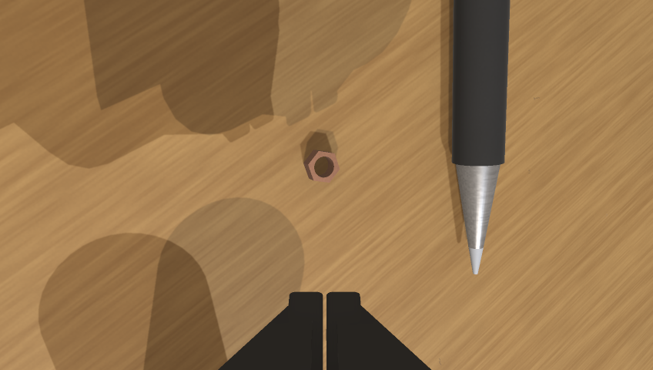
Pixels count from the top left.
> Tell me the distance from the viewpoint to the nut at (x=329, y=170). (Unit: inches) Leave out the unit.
5.7
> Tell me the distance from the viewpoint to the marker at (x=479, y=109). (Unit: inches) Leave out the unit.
5.7
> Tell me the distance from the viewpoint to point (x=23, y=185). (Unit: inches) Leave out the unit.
4.5
